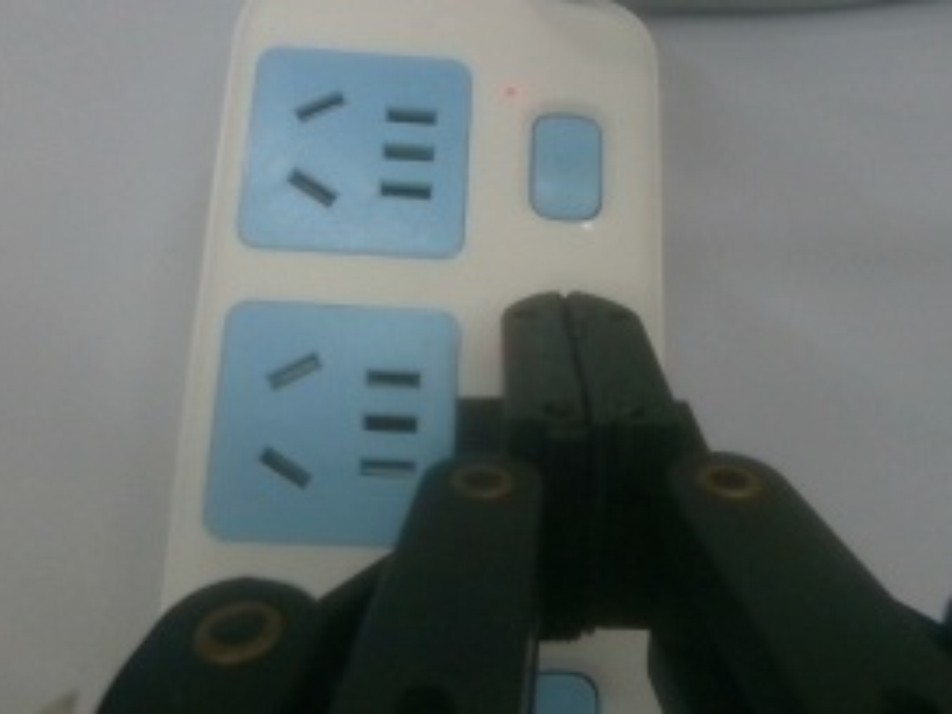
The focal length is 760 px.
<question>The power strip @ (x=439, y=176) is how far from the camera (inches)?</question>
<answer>About 4.7 inches.</answer>
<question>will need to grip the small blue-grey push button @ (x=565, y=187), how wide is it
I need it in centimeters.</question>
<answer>I'd say 1.1 centimeters.</answer>
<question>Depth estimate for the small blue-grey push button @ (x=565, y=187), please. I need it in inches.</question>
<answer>Around 4.8 inches.</answer>
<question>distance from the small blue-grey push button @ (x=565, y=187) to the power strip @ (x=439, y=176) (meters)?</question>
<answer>I get 0.020 meters.</answer>
